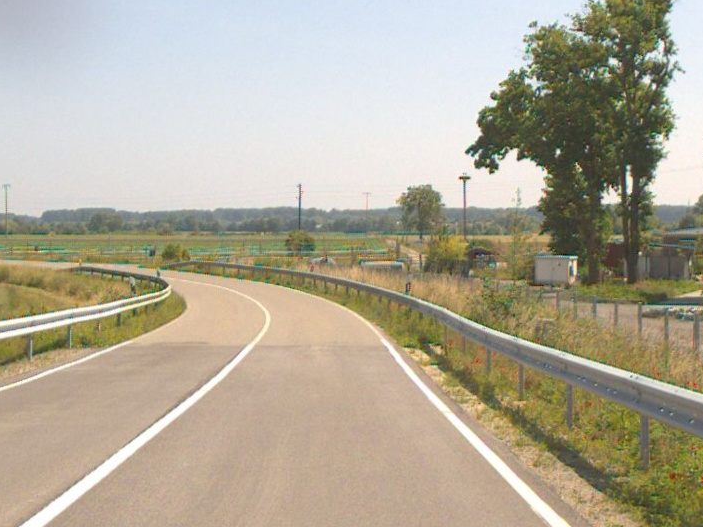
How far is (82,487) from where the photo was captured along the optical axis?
454 inches

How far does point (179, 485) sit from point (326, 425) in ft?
17.4

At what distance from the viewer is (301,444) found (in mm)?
14930

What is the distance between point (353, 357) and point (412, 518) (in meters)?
19.4

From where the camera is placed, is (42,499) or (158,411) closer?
(42,499)

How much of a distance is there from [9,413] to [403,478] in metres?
7.11

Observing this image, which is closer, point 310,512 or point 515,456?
point 310,512

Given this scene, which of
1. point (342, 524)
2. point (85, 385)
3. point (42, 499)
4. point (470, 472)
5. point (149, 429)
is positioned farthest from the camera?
point (85, 385)

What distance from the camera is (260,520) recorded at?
33.3ft

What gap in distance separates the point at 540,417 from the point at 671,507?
22.6ft

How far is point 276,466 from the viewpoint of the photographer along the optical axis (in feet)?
42.9

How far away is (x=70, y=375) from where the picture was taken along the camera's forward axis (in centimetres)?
2514

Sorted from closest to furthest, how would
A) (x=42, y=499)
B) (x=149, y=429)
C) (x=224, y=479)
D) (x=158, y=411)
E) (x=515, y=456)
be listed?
(x=42, y=499) < (x=224, y=479) < (x=515, y=456) < (x=149, y=429) < (x=158, y=411)

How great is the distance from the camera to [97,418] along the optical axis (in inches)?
682

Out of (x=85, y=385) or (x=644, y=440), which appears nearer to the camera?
(x=644, y=440)

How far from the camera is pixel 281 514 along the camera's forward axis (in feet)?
34.4

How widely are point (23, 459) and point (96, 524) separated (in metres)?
3.69

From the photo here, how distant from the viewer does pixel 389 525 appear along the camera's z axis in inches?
398

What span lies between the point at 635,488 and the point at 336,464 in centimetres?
267

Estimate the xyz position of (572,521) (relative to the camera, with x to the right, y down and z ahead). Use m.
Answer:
(1.43, 1.59, 10.49)

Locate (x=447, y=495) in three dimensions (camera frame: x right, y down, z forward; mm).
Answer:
(694, 1596, 11680)

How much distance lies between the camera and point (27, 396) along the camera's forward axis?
2098 centimetres

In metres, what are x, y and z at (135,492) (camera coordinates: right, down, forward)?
(-1.53, 1.54, 11.33)
